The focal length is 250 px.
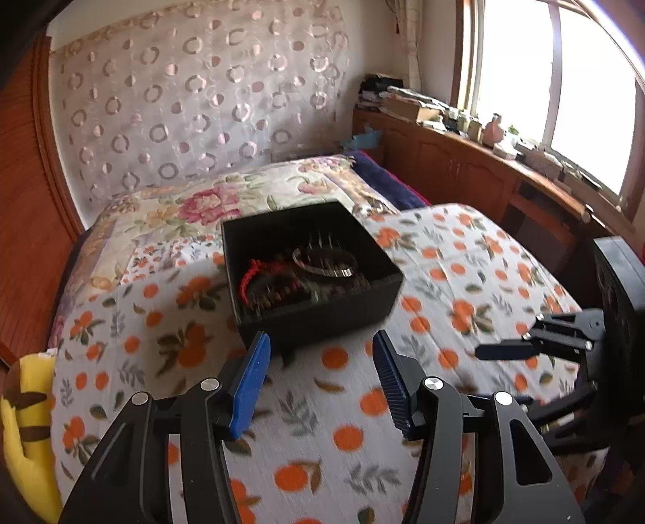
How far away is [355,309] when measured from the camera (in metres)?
0.18

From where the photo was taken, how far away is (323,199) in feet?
3.07

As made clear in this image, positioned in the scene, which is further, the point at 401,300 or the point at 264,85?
the point at 264,85

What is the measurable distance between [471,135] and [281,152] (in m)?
1.47

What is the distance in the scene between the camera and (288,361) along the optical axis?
0.19 meters

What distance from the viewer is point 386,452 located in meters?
0.14

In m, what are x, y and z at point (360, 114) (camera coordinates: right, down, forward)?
(0.325, -1.359, 1.780)

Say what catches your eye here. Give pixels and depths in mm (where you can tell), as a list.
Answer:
- red cord bracelet [252,278]
- silver bangle [327,262]
- floral bed [210,202]: 924 mm
- black open box [311,298]
- yellow plush toy [24,419]

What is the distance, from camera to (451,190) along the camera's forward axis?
130.5 centimetres

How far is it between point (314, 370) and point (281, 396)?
0.109 ft

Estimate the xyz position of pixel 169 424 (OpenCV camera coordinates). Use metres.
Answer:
(-0.050, 0.049, 0.058)

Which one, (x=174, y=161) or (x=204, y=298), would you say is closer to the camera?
(x=204, y=298)

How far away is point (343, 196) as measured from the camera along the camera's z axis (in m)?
0.96

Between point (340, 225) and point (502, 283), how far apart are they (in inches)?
8.70

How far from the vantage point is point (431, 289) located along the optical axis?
9.76 inches

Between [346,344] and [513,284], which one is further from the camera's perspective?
[513,284]

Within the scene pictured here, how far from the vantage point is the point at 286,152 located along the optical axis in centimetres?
185.9

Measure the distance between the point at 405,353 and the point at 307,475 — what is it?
12.6 cm
